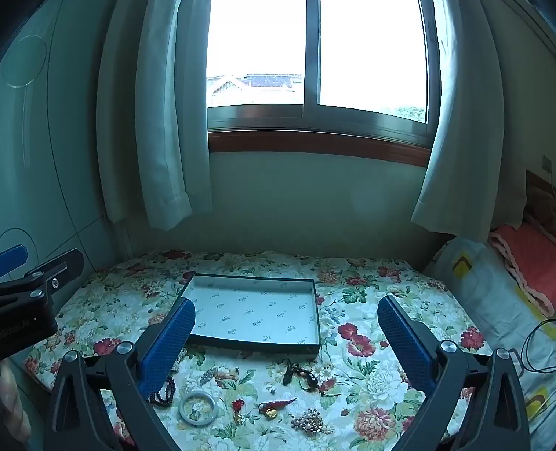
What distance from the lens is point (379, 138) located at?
0.701 meters

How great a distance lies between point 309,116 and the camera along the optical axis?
754mm

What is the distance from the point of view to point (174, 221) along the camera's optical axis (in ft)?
1.994

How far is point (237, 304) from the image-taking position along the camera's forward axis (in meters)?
0.527

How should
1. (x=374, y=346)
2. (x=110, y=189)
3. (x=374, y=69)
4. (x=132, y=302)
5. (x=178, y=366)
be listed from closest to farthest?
(x=178, y=366) → (x=374, y=346) → (x=132, y=302) → (x=110, y=189) → (x=374, y=69)

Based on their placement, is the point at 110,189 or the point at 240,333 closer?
the point at 240,333

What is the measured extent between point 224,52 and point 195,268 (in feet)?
2.739

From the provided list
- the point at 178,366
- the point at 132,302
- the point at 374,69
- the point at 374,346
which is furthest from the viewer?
the point at 374,69

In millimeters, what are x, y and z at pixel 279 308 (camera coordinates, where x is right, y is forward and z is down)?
(3, 518, 200)

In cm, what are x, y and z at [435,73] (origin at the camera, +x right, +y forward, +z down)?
(64.5, 60.1, -65.4)

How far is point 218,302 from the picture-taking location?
0.531 m

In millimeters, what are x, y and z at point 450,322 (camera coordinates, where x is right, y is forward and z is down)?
(449, 416, 247)

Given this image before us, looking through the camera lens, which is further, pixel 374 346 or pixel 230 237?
pixel 230 237

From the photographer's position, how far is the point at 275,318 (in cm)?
48.4

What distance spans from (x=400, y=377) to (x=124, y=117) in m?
1.049

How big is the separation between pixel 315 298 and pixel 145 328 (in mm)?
420

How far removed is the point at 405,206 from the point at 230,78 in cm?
84.3

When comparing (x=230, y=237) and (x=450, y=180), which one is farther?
(x=230, y=237)

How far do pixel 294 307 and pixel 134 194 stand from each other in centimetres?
68.3

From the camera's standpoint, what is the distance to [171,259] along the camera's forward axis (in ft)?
2.447

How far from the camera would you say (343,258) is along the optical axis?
0.766 metres

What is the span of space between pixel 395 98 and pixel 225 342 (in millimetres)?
993

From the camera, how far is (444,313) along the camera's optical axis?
17.68 inches
